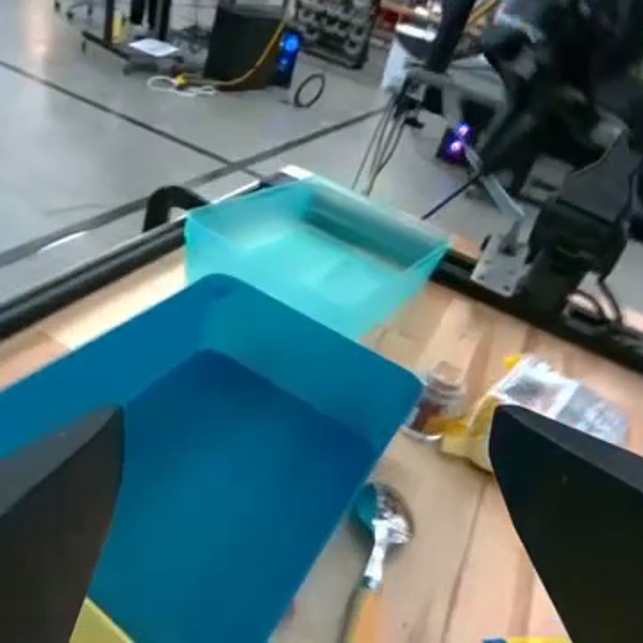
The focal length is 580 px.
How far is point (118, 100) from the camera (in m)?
3.969
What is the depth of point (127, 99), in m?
4.045
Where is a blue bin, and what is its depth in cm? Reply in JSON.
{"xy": [265, 404], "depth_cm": 45.1}
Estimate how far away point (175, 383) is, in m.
0.446
